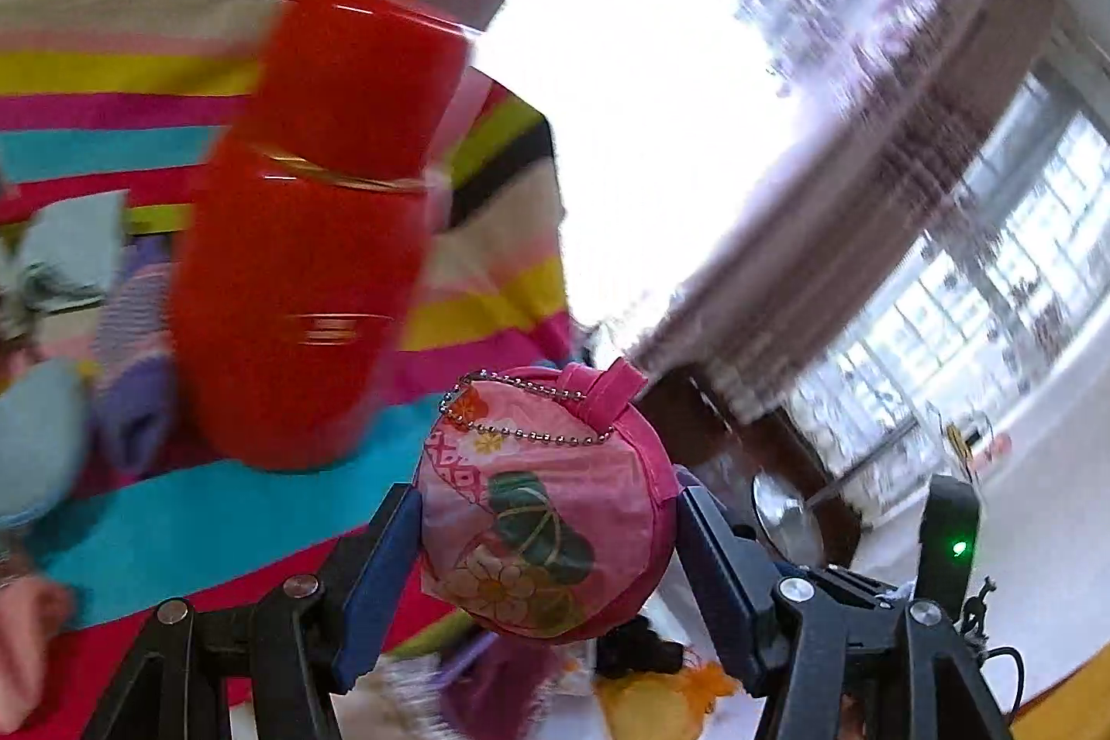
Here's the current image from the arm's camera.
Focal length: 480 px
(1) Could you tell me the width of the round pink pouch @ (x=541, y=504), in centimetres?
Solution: about 6.2 centimetres
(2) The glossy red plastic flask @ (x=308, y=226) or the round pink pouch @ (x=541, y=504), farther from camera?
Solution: the glossy red plastic flask
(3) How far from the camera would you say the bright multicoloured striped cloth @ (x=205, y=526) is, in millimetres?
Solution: about 187 millimetres
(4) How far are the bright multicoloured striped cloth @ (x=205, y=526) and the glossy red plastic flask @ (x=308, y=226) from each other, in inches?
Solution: about 6.4 inches
